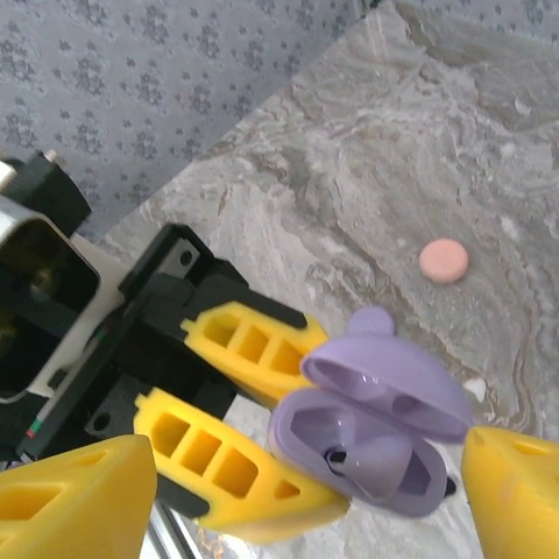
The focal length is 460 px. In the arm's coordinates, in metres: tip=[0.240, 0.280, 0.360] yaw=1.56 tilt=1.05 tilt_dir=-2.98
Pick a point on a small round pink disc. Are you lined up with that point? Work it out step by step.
Small round pink disc: pixel (443, 261)
Going straight down, the gripper lands at: (336, 473)
Offset right in the image ≈ 0.052 m
Offset up in the image ≈ 0.252 m
Image right, in the arm's axes = (cos(yaw), sin(yaw)) = (cos(1.56), sin(1.56)) = (0.011, 1.000)
Image up, in the arm's axes = (-sin(yaw), cos(yaw)) = (-1.000, 0.011)
Move = offset right × image right + offset up × image up = 0.052 × (0.011, 1.000) + 0.252 × (-1.000, 0.011) = (-0.251, 0.055) m
Goal = tip + move = (0.240, 0.280) + (-0.251, 0.055) = (-0.011, 0.335) m
Length of the move = √((-0.251)² + 0.055²) = 0.257 m
Lined up (within 0.02 m)? 0.257 ≥ 0.02, so no
